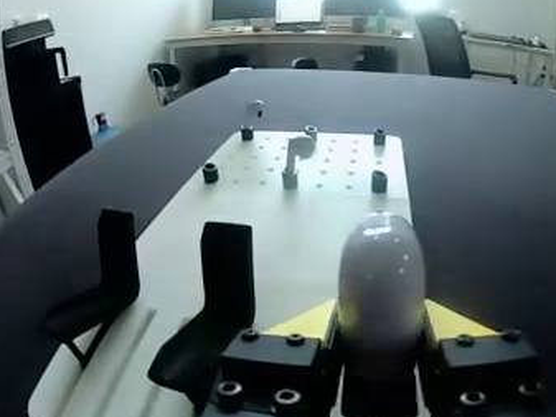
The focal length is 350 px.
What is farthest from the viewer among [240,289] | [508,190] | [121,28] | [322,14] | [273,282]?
[322,14]

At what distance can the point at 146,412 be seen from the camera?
106 millimetres

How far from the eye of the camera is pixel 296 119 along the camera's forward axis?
37.5cm

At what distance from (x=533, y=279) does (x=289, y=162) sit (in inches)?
6.43

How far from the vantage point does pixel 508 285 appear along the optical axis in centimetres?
14.0

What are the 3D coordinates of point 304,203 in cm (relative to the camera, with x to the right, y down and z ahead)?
(1.6, -0.3, 21.7)

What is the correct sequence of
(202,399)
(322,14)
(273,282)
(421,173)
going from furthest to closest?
(322,14) > (421,173) > (273,282) > (202,399)

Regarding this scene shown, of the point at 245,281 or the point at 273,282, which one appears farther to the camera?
the point at 273,282

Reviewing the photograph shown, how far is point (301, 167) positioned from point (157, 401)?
7.65 inches

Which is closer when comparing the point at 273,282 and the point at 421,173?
the point at 273,282

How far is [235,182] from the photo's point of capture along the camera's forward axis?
0.251 metres

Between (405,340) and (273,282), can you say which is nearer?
(405,340)

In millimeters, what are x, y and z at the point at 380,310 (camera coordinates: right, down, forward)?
(24, 26, 80)

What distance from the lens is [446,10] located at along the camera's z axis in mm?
1936

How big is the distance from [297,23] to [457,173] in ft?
7.444

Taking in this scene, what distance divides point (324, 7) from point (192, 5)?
3.561 feet

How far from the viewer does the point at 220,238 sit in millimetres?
133

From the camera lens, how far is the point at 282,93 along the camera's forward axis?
49.0 centimetres

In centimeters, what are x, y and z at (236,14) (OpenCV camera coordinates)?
(-40.1, -145.2, 237.1)

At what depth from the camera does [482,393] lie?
0.197 ft

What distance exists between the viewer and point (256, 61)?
237.0 centimetres

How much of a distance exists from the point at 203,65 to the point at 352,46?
1154 mm

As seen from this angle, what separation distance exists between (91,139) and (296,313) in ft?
5.489
